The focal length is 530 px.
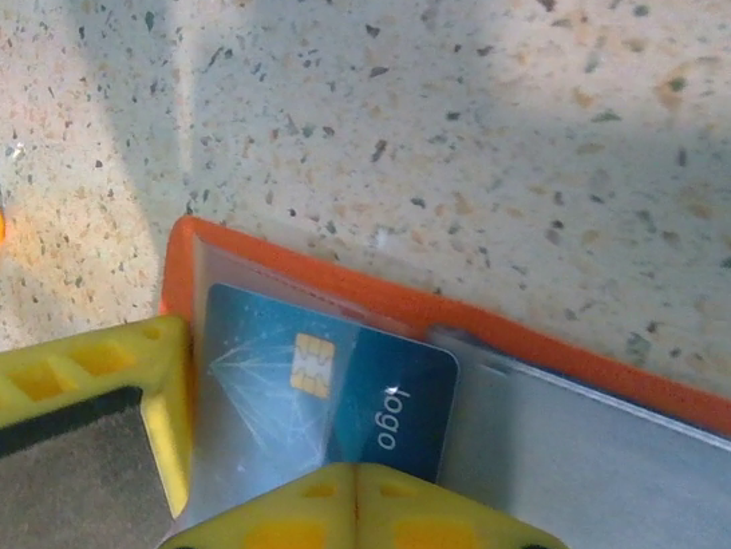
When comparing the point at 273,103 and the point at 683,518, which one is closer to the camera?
the point at 683,518

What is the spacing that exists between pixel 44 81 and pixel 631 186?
0.158 m

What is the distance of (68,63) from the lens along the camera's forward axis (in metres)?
0.145

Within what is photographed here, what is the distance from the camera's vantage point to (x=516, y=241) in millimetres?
88

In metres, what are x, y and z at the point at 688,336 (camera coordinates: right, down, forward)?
(0.047, 0.009, 0.077)

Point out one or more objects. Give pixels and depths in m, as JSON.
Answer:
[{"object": "orange card holder", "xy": [321, 280], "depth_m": 0.107}, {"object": "blue credit card", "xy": [321, 384], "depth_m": 0.101}]

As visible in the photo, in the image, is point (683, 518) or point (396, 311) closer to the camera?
point (683, 518)

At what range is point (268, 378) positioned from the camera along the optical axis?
107 millimetres

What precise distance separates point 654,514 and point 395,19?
3.66 inches

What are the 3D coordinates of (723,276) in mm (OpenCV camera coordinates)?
(50, 0, 74)

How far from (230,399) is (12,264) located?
10.8 cm

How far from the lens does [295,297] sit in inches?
4.23

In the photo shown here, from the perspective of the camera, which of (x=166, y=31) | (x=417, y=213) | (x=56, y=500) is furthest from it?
(x=166, y=31)

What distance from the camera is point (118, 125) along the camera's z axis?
0.137 m

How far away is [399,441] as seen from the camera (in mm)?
94

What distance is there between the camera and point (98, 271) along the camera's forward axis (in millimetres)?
145

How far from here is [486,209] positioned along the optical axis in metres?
0.090

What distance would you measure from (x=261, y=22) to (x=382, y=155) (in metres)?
0.041
